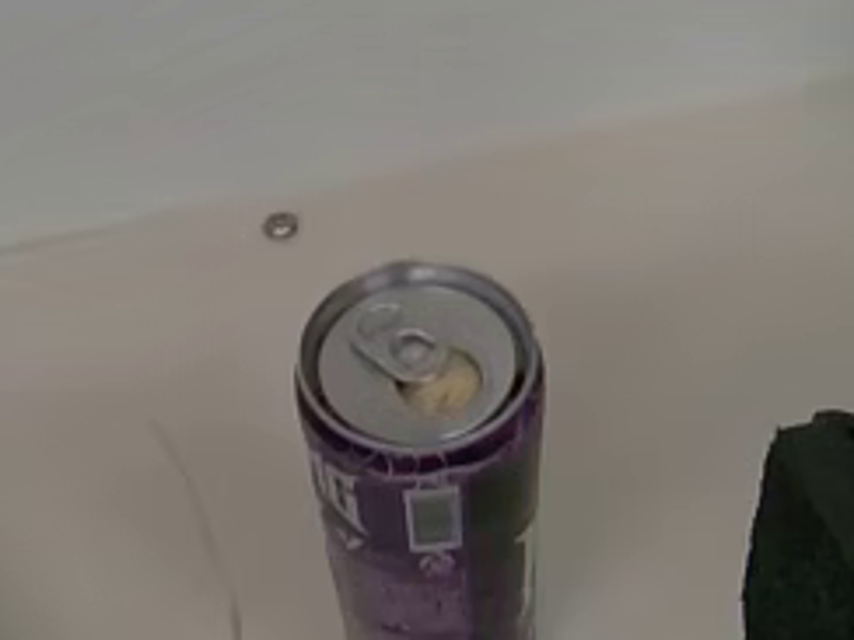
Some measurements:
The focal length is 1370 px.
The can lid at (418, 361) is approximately 4.6 cm in width.
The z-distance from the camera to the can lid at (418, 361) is 30.9 cm.
